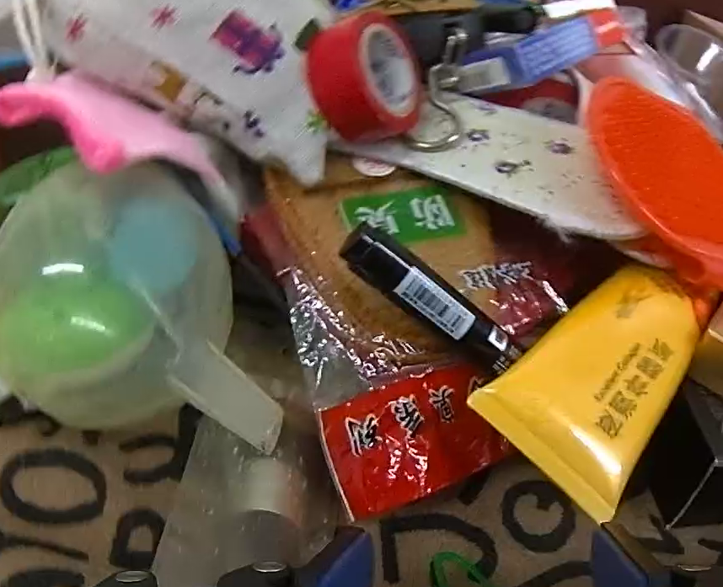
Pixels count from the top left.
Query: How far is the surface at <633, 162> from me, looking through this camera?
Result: about 20.3 cm
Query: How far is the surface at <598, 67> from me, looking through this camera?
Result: about 30.3 cm
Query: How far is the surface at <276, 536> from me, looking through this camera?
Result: about 16.4 cm
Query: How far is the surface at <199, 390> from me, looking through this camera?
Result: about 15.7 cm
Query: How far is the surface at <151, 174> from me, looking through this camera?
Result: about 19.1 cm
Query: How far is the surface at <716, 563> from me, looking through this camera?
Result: about 18.8 cm
